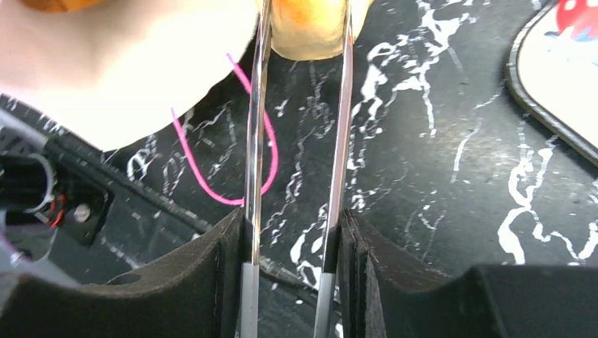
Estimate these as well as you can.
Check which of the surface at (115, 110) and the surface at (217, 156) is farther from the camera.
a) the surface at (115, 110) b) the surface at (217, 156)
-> b
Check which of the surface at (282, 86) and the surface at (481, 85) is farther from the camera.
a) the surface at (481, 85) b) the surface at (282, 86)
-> b
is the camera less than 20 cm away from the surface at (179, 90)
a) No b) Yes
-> a
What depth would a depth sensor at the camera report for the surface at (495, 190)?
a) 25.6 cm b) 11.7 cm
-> a
